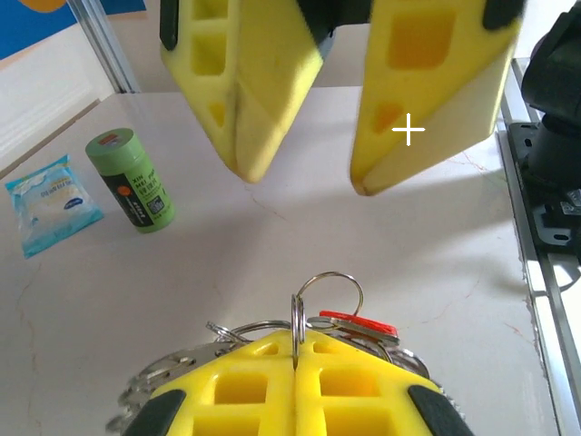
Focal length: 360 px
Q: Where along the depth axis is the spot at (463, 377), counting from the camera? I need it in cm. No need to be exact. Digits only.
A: 24
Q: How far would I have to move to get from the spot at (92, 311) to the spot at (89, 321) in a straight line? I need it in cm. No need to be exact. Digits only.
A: 1
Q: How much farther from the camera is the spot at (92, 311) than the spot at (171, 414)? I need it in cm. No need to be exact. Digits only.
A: 28
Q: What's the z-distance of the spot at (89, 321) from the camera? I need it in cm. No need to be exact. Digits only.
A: 33
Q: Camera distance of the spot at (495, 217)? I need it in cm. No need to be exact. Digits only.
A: 34
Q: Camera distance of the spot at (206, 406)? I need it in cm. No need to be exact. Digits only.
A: 6
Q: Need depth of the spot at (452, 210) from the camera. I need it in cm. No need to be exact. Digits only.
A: 35
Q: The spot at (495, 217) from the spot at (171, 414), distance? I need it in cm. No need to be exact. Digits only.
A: 35
